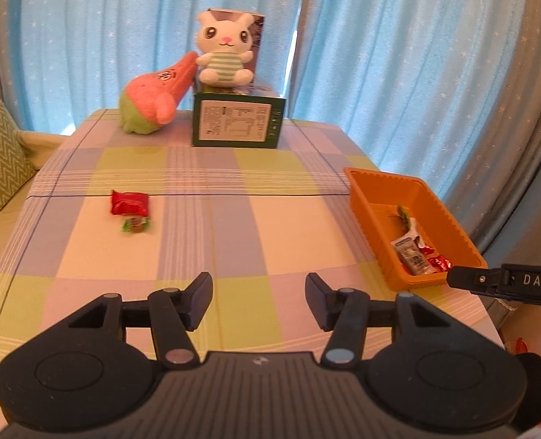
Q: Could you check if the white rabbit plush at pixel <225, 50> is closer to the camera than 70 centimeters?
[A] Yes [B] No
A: A
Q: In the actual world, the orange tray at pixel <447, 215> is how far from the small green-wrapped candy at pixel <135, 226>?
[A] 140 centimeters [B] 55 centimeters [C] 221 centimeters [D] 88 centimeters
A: B
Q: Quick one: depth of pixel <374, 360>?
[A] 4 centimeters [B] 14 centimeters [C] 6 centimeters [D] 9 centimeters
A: C
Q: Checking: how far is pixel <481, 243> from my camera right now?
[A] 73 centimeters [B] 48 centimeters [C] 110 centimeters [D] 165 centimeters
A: C
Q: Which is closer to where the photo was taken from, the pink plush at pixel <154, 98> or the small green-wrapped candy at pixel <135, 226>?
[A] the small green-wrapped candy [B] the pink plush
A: A
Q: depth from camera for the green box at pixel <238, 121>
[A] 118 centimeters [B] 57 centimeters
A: B
